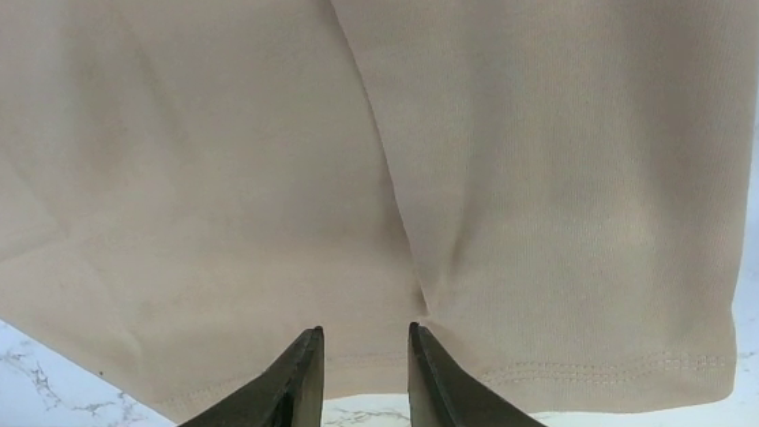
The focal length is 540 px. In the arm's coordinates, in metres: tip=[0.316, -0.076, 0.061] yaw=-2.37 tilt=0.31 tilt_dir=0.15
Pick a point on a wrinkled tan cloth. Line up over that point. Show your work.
Wrinkled tan cloth: at (206, 150)
Where the gripper would land: (401, 236)
Error right in the picture ≈ -0.068 m
Error up in the picture ≈ 0.025 m
Picture right, in the arm's axes = (cos(yaw), sin(yaw)) = (cos(-2.37), sin(-2.37)) = (-0.717, -0.697)
Picture up, in the arm's axes = (-sin(yaw), cos(yaw)) = (0.697, -0.717)
Move = error right × picture right + error up × picture up = -0.068 × (-0.717, -0.697) + 0.025 × (0.697, -0.717) = (0.066, 0.029) m
New position = tip + move = (0.316, -0.076) + (0.066, 0.029) = (0.382, -0.047) m
Distance to move = √(0.066² + 0.029²) = 0.072 m
Lined up before the move (within 0.02 m)? 0.072 ≥ 0.02, so no
